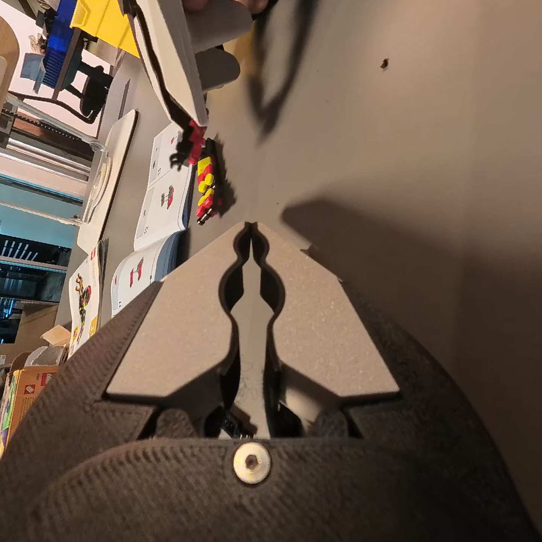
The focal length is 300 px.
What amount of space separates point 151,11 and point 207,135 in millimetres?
104

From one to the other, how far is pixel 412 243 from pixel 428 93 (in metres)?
0.058

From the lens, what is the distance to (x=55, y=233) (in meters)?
4.048

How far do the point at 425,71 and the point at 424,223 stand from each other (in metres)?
0.062

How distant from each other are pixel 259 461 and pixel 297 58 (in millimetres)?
202

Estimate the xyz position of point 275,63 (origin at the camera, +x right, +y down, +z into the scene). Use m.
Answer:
(0.003, -0.135, 0.191)

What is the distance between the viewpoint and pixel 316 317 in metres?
0.085

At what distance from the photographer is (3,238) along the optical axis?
3936 mm

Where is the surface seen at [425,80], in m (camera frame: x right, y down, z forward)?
(0.059, -0.074, 0.116)

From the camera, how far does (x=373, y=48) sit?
13.6cm

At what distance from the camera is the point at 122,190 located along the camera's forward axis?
39.4 centimetres

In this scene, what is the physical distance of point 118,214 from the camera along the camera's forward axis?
0.384 metres

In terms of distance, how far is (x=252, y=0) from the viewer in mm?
192

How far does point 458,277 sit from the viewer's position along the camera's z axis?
9.7 centimetres

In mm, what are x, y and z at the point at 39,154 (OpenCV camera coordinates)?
(-2975, -1496, 3663)

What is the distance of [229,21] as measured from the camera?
6.36 inches
